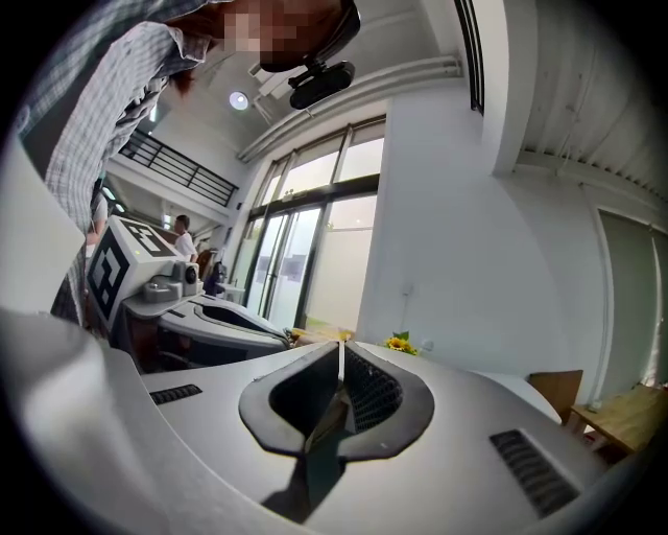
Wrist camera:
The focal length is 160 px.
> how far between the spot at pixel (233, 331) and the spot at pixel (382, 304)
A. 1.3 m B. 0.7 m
A
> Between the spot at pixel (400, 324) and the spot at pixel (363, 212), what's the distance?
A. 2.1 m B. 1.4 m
B
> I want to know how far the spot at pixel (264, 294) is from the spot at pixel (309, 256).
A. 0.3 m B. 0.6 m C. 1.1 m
C
